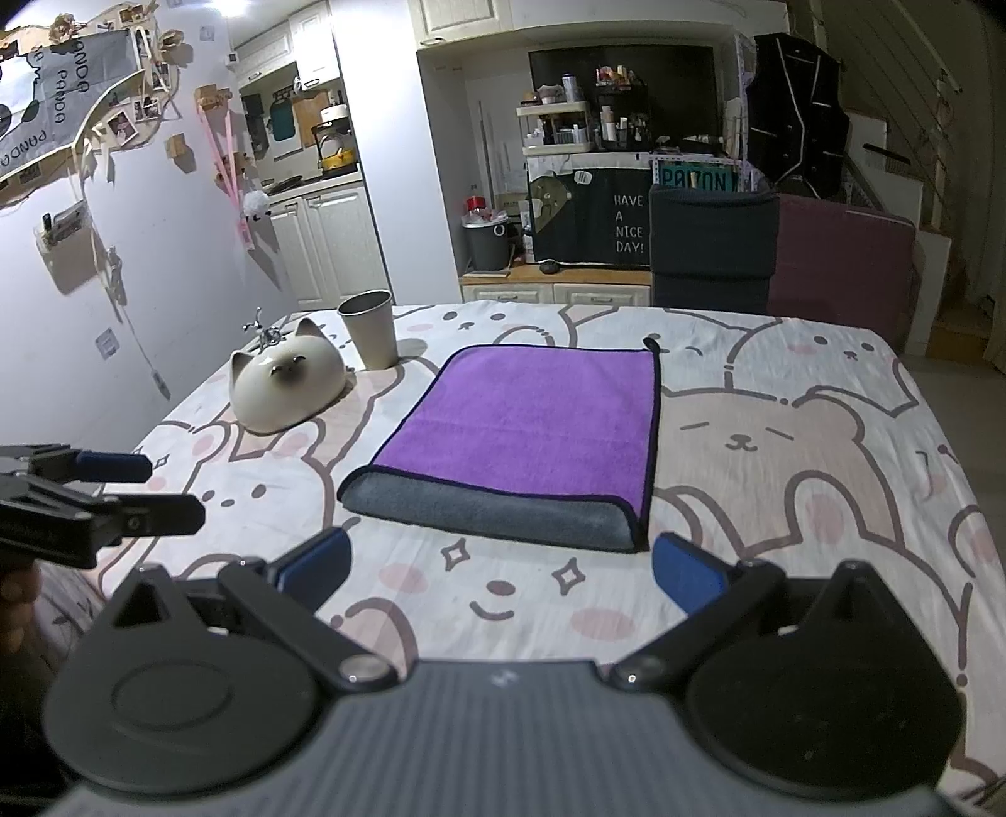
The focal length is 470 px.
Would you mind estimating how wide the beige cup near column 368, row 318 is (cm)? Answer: about 6.6 cm
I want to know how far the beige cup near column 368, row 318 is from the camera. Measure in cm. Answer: about 63.3 cm
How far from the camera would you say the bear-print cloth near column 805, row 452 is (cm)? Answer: about 43.4 cm
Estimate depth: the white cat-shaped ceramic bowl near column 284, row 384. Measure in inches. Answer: about 22.8 in
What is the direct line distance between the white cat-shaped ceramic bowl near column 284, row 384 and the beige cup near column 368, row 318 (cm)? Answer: about 15.0 cm
